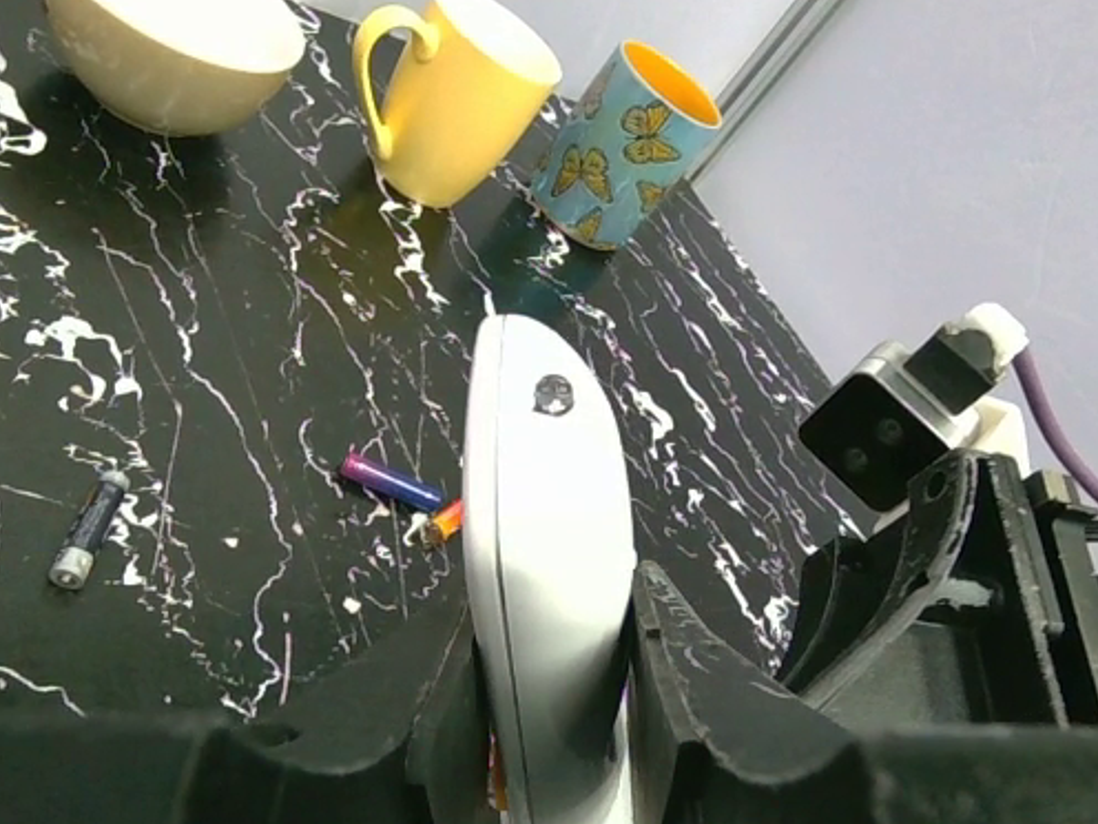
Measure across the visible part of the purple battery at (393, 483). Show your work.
True size ≈ 4.4 cm
Opposite edges: (344, 462), (439, 504)
Size in pixels = √((439 - 344)² + (504 - 462)²) = 104 px
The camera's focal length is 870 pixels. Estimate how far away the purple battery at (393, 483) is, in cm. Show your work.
Distance from the camera = focal length · true size / size in pixels = 870 · 4.4 / 104 = 36.8 cm
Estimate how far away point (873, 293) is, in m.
0.759
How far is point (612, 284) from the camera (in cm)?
60.1
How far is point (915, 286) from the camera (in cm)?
73.6
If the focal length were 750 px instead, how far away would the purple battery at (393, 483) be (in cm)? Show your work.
Distance from the camera = focal length · true size / size in pixels = 750 · 4.4 / 104 = 31.7 cm
